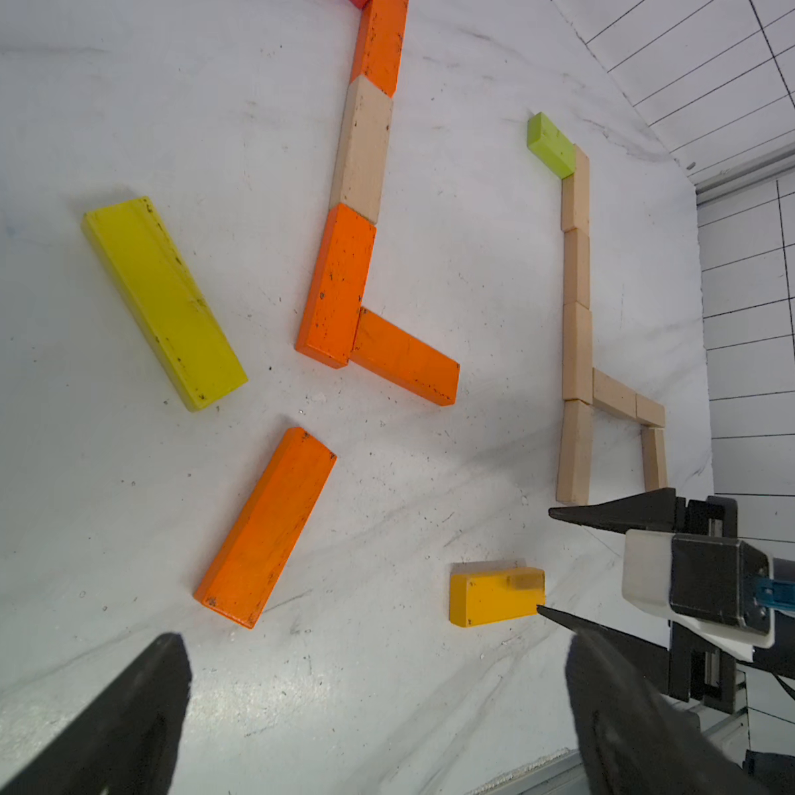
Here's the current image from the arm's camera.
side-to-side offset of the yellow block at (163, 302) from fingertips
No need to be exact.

Left by 9 centimeters.

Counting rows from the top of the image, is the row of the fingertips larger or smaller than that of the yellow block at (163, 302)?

Larger.

